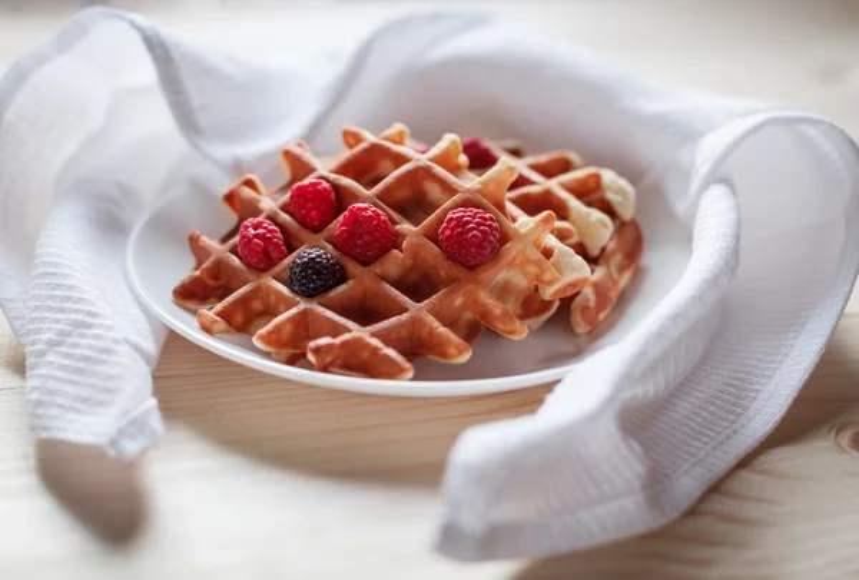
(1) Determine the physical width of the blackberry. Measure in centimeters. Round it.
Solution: 2
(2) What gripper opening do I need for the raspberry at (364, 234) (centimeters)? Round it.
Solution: 2
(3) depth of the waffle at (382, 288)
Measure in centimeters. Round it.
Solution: 58
